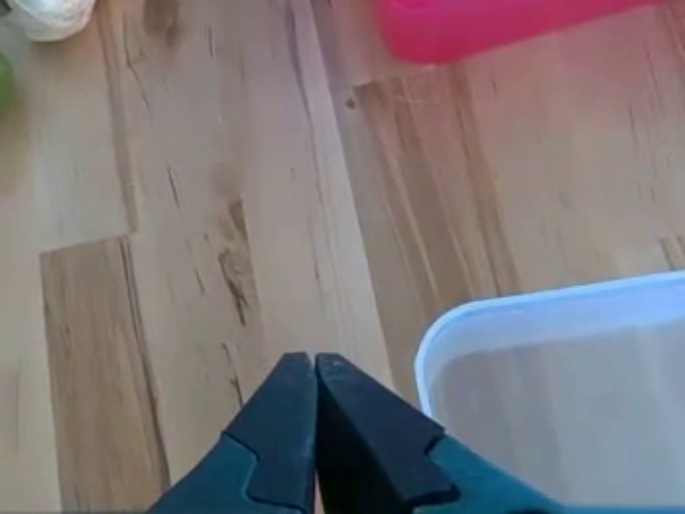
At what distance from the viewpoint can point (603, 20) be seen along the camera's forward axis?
0.889 ft

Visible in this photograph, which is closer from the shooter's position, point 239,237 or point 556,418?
point 556,418

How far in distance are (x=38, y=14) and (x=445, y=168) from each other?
0.574ft

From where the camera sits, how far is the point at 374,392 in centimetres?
8.8

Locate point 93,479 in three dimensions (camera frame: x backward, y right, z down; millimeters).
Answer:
(-230, -94, 84)

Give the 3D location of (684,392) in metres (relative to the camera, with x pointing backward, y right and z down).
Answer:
(-0.234, 0.116, 0.047)

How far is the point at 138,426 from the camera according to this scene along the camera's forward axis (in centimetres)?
23.5

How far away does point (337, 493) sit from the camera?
0.09m

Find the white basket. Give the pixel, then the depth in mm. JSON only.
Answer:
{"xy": [644, 359], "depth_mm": 237}

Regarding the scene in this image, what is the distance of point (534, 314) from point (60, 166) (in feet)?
0.66

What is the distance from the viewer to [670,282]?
24.3cm

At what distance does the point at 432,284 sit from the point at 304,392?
0.16m

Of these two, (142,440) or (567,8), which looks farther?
(567,8)

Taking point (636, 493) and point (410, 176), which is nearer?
point (636, 493)

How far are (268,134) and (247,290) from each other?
2.58 inches

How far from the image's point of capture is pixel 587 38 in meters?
0.27

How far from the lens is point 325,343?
0.24 metres

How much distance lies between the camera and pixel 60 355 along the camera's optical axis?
0.794 ft
